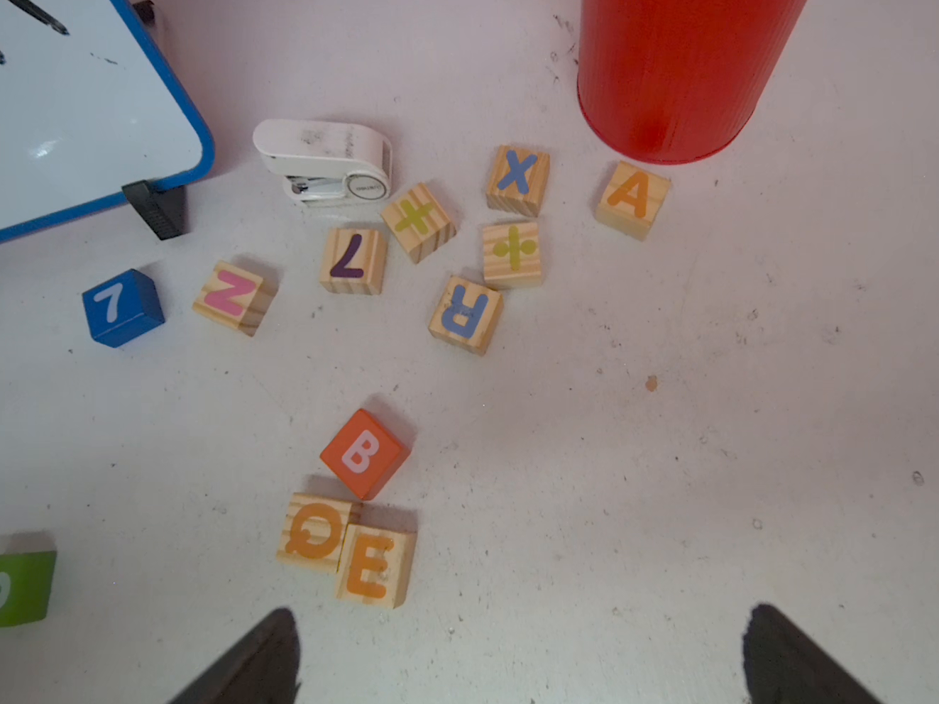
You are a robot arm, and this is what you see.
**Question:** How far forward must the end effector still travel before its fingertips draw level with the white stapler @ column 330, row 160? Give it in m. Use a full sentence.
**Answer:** The forward offset of the white stapler @ column 330, row 160 from the gripper's fingertips along the gripper's pointing direction is 0.207 metres.

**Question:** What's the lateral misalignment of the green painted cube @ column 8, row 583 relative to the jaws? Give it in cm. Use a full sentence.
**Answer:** The lateral move that lines the hand up with the green painted cube @ column 8, row 583 is 24.8 centimetres to the left.

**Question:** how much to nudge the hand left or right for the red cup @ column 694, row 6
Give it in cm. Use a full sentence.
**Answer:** The lateral shift required before the jaws line up with the red cup @ column 694, row 6 is 6.7 centimetres to the right.

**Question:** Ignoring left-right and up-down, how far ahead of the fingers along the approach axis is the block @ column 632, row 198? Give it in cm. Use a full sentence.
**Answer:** In the pointing direction, the distance still to close between the jaws and the block @ column 632, row 198 is 20.6 centimetres.

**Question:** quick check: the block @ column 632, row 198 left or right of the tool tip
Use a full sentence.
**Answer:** Aligning the TCP with the block @ column 632, row 198 requires a shift to the right.

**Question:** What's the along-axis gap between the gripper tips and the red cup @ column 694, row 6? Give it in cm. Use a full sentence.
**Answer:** Projected onto the approach axis, the distance from the fingertips to the red cup @ column 694, row 6 comes to 17.5 centimetres.

